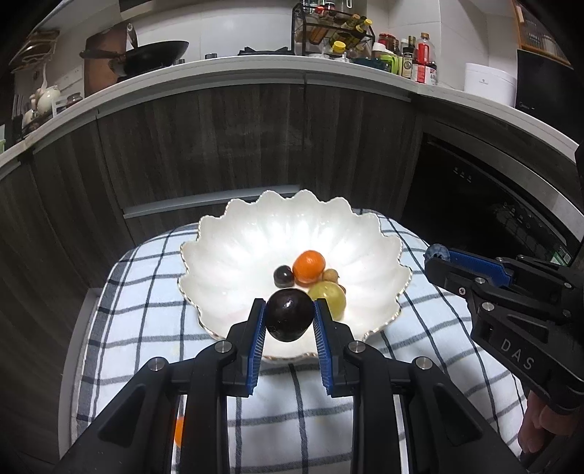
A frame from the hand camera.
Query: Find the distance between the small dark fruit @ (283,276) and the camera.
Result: Maybe 28.2 centimeters.
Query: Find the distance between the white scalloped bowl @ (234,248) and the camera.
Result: Maybe 33.0 centimeters.
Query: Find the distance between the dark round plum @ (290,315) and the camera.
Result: Maybe 10.8 centimeters.
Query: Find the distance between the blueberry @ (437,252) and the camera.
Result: Maybe 13.3 centimeters.
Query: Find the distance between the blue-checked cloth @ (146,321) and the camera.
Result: Maybe 23.9 centimeters.
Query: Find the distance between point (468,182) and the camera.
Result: Maybe 43.7 centimeters.
